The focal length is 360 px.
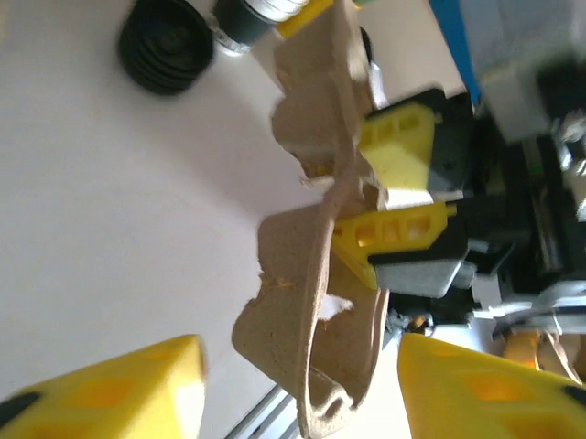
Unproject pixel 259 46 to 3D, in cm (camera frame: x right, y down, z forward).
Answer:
(-5.0, -25.6, 53.1)

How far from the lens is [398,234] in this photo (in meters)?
0.149

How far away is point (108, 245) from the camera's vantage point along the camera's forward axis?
1.105 feet

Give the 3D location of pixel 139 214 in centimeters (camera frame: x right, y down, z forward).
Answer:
(-15.5, -0.5, 36.2)

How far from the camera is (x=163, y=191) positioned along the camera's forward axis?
38.4cm

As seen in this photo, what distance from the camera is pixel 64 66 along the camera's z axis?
0.348m

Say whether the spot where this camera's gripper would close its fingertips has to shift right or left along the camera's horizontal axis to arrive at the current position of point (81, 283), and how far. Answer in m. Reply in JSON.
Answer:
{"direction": "left", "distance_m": 0.188}

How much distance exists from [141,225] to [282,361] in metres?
0.280

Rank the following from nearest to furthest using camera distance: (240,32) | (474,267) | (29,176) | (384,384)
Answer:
(474,267) < (29,176) < (240,32) < (384,384)

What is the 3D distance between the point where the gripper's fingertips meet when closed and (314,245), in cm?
3.7

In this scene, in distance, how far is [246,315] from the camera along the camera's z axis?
0.149 m

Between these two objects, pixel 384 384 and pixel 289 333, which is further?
pixel 384 384

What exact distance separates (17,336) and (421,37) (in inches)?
30.30

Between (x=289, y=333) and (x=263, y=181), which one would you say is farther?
(x=263, y=181)

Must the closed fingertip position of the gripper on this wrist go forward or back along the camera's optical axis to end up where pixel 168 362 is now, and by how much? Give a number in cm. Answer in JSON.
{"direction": "back", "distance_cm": 1.8}

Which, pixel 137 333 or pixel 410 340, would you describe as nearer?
pixel 410 340

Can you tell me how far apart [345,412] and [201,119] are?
0.376 meters

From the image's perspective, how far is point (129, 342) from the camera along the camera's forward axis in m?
0.328

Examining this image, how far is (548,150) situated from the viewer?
0.446 ft

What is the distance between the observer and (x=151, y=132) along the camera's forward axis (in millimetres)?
391

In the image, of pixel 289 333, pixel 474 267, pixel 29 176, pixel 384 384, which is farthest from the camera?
pixel 384 384

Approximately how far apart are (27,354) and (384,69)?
763mm

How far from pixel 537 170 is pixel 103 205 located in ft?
1.125

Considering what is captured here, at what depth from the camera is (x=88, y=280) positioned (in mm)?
319

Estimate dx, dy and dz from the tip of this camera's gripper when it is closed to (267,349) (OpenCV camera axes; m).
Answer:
(-0.011, 0.014, 0.041)

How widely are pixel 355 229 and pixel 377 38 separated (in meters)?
0.718

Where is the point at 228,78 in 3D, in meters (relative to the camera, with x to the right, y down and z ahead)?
(-0.087, -0.188, 0.479)
